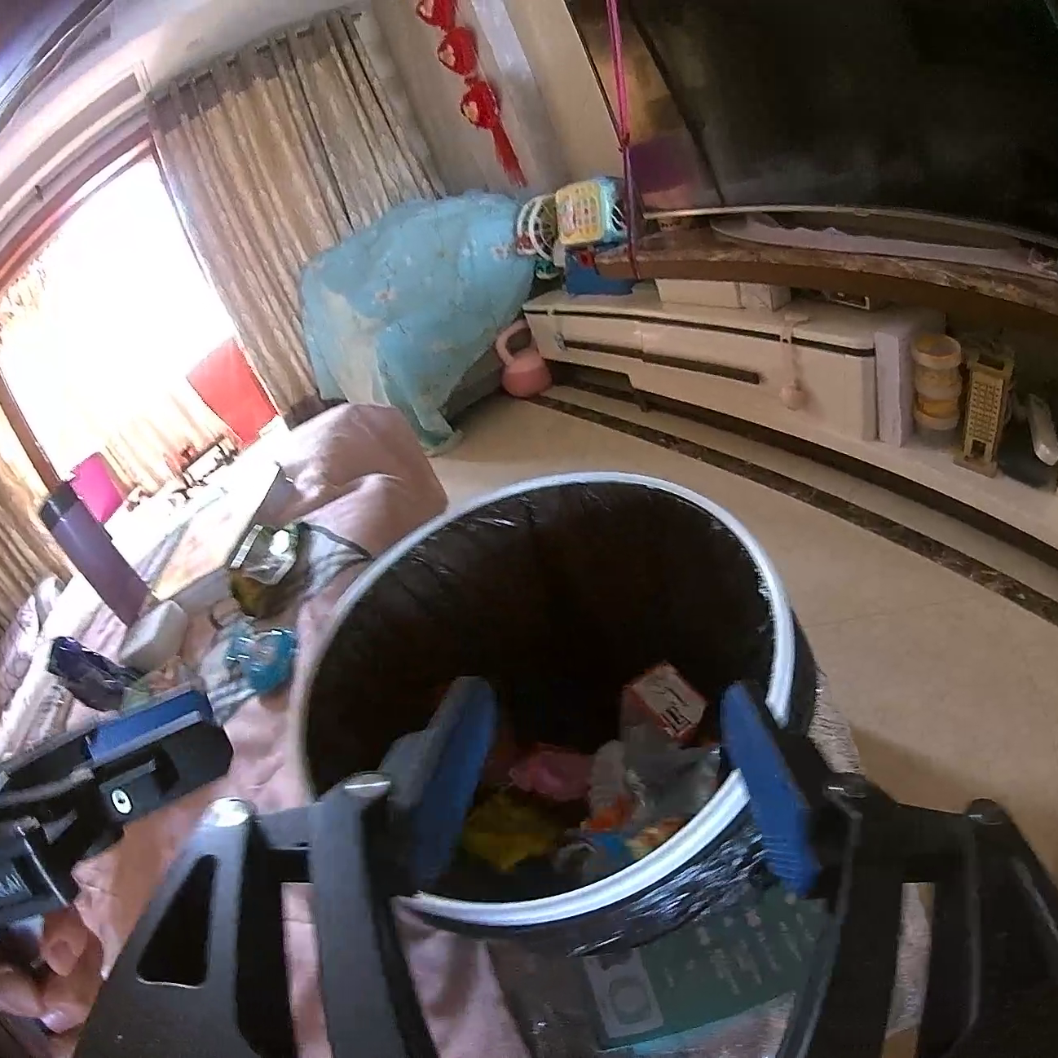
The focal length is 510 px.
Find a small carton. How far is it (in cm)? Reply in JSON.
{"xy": [667, 704], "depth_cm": 26.9}
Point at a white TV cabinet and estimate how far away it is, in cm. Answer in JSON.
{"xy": [724, 366], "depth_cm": 99.1}
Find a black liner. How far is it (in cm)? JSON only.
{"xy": [722, 569], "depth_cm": 20.8}
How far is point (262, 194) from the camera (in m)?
1.405
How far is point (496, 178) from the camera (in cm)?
149.4
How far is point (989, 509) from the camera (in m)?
0.672
